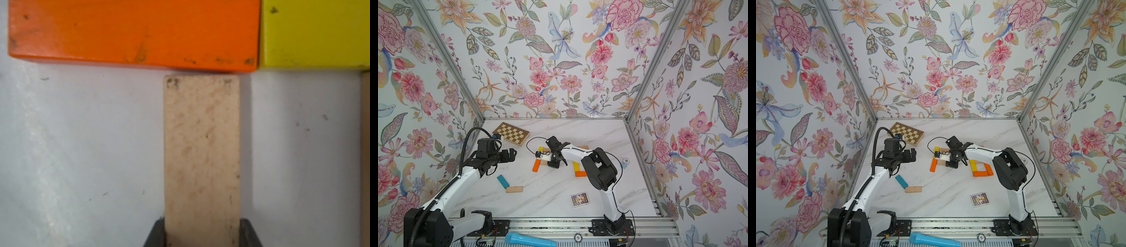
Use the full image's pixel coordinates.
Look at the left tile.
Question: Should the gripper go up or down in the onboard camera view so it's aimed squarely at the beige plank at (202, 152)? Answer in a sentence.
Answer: Go up to aim at the beige plank at (202, 152).

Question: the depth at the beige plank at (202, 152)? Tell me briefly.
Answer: 3.3 inches, roughly.

